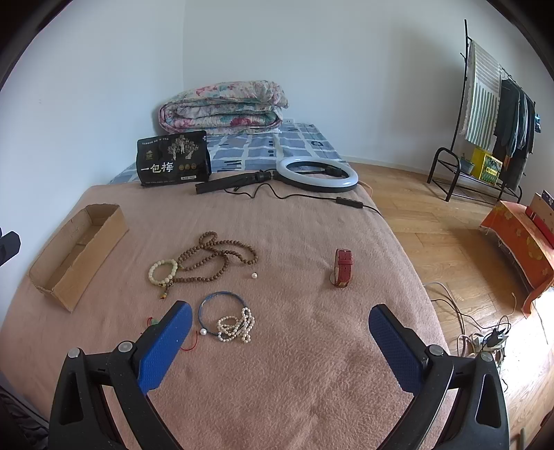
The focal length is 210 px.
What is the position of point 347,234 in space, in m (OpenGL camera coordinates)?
(0.137, 0.012, -0.409)

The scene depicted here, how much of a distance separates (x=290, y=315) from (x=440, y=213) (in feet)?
4.630

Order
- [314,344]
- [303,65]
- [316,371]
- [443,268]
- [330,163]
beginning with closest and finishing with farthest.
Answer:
1. [316,371]
2. [314,344]
3. [330,163]
4. [443,268]
5. [303,65]

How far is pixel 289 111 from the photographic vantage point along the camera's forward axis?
1.416 metres

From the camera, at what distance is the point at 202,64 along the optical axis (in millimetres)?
1113

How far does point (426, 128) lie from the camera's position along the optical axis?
4.566 ft

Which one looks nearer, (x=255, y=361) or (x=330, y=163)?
(x=255, y=361)

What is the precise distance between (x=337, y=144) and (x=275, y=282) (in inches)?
63.37

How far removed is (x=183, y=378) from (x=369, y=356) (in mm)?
234

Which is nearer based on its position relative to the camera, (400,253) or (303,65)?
(400,253)

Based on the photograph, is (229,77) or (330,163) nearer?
(330,163)

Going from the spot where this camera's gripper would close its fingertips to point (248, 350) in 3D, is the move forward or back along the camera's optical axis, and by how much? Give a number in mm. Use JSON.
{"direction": "forward", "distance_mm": 108}

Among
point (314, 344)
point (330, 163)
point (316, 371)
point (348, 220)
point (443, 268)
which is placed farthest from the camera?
point (443, 268)

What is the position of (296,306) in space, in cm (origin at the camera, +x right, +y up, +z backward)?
(2.6, -9.3, -29.1)

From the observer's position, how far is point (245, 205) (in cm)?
48.7

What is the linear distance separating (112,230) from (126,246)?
49 millimetres

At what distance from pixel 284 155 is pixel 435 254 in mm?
851

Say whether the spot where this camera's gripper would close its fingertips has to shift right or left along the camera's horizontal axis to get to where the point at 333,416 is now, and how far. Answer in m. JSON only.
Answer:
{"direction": "right", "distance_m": 0.060}

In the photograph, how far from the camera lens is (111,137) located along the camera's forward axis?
0.644 m

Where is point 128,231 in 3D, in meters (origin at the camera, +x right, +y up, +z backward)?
(-0.347, 0.022, -0.405)

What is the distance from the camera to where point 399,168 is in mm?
1696

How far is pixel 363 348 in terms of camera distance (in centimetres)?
23.6

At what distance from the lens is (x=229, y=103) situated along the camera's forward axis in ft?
3.197

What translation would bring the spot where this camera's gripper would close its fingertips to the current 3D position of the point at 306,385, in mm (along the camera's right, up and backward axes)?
(31, -131, -75)

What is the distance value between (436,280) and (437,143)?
5.185ft

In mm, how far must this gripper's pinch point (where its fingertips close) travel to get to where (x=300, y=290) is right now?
187

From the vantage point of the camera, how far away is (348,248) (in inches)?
14.95
